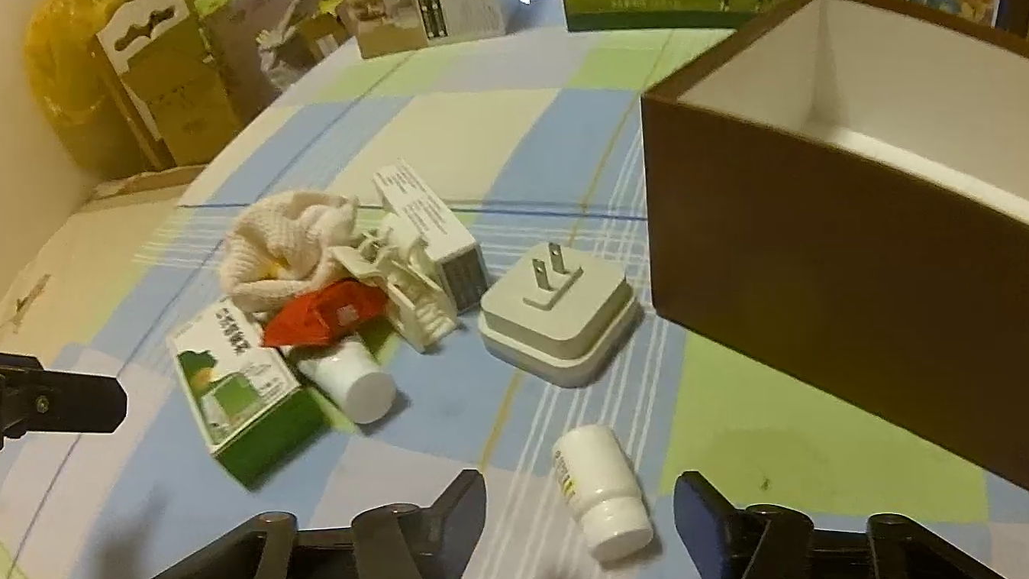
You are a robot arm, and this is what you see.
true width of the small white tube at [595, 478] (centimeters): 2.7
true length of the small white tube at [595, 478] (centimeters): 5.1
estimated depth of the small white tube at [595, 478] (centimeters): 20.3
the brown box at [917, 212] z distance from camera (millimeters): 156
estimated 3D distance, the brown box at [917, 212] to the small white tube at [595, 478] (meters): 0.144
